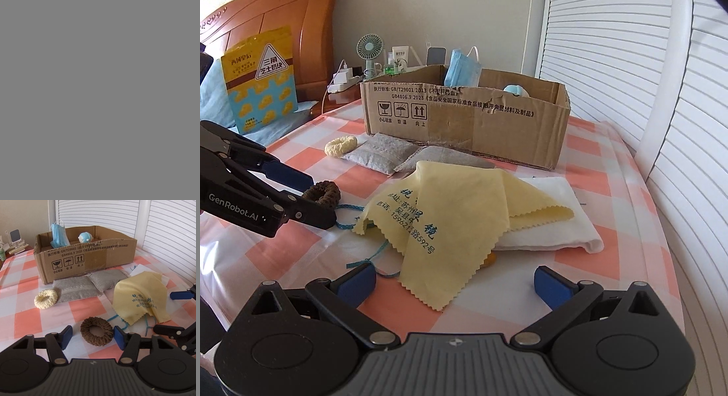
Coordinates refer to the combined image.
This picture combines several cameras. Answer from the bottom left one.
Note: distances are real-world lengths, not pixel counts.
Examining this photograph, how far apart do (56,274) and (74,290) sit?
0.198 ft

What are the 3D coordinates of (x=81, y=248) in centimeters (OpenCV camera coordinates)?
(-3.2, -10.0, 21.0)

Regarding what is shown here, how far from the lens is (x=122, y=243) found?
0.247 m

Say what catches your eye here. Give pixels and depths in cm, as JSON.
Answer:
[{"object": "blue face mask", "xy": [59, 236], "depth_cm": 30.3}, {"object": "cream scrunchie", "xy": [45, 298], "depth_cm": 18.9}, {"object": "cardboard box", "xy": [94, 260], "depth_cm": 24.5}, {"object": "checked tablecloth", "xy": [23, 320], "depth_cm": 16.4}, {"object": "brown scrunchie", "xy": [96, 331], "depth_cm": 14.8}]

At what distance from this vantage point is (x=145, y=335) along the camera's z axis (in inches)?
6.23

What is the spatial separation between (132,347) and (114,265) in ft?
0.802

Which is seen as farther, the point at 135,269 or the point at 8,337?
the point at 135,269

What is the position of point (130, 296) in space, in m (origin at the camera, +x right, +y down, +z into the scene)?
(0.055, -0.003, 0.188)

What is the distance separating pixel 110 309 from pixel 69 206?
2.791ft

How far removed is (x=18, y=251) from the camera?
0.513 m

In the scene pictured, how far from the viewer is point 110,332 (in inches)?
5.55

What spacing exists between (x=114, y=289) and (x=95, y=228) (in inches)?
13.58

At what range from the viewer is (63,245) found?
0.324 m

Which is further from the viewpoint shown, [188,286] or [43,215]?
[43,215]

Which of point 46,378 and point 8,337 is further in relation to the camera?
point 8,337

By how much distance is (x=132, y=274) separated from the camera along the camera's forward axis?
264 mm

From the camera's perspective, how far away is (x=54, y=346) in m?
0.075

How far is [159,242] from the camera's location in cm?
38.8
